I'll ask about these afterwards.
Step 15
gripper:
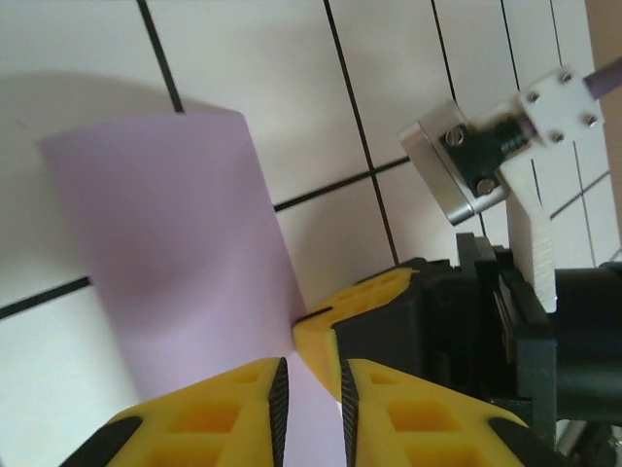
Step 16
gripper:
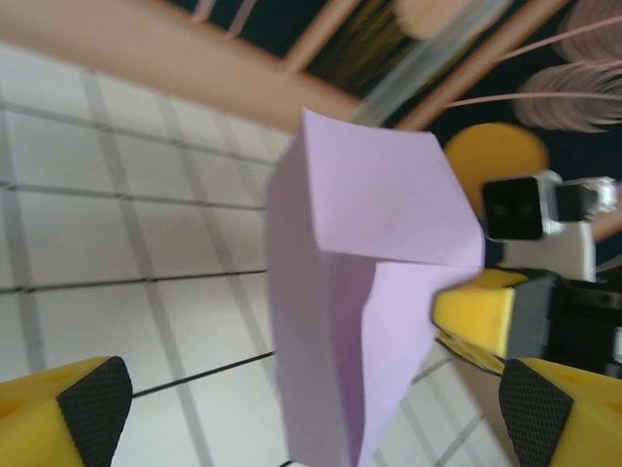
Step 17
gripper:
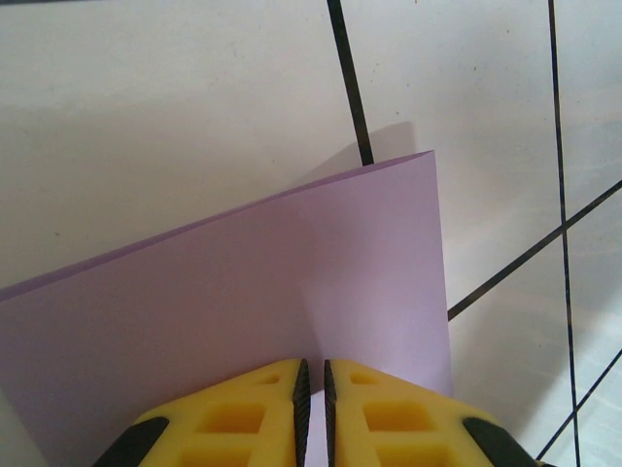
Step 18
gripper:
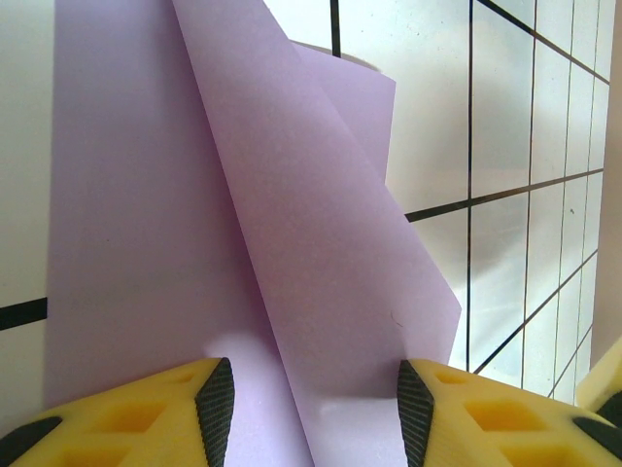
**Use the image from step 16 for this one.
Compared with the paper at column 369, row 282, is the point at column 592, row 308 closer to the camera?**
no

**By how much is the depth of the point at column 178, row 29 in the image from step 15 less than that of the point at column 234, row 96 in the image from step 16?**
19.2 in

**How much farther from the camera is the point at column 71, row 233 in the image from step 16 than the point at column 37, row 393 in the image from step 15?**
8.3 in

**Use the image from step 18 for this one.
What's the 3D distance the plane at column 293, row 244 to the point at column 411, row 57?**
3.9 in

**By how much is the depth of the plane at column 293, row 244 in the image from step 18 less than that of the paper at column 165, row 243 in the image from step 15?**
2.3 in

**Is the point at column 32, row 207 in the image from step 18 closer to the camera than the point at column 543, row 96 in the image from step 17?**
yes

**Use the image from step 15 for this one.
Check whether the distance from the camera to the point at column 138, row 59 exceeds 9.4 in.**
no

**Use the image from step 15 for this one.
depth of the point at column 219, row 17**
6.7 in

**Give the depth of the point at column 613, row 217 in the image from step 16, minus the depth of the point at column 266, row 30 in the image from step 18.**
19.9 in

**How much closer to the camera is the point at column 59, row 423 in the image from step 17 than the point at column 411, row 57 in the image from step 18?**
3.3 in

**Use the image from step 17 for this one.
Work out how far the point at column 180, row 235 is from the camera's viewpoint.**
2.8 in

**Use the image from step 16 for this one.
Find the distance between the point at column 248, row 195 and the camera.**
21.8 in

